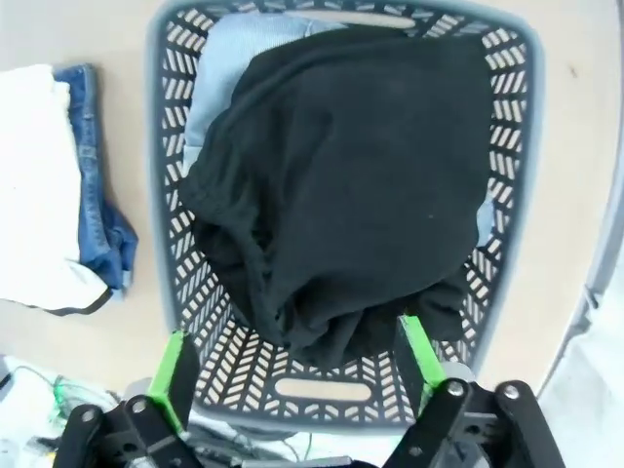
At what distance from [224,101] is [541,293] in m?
0.370

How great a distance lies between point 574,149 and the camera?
0.278 metres

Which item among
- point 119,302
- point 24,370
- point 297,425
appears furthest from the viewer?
point 24,370

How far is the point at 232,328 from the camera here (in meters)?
0.350

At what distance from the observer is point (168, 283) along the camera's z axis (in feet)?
0.715

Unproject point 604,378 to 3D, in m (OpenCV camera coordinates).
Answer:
(1.170, 0.544, 0.994)

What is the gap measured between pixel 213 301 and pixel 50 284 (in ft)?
0.600

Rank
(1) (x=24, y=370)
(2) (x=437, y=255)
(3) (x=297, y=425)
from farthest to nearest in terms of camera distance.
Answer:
(1) (x=24, y=370) → (3) (x=297, y=425) → (2) (x=437, y=255)

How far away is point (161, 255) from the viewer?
0.688ft

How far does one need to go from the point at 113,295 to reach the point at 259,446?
19.19 inches

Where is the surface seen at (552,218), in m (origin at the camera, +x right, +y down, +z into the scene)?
(0.247, -0.025, 0.306)

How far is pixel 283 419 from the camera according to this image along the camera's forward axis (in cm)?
26.2

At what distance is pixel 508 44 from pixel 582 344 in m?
1.578

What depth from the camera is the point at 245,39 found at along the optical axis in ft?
0.570

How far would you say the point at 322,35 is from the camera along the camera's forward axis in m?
0.155

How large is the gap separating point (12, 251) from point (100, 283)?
0.119 m

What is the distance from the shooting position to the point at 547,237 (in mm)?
314

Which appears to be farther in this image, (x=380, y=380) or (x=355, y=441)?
(x=355, y=441)

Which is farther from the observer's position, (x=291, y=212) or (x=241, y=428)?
(x=241, y=428)

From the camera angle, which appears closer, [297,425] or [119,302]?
[297,425]

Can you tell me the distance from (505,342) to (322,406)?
0.238m

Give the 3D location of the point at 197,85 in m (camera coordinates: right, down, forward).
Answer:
(-0.069, -0.095, 0.192)

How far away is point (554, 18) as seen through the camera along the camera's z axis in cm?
23.1
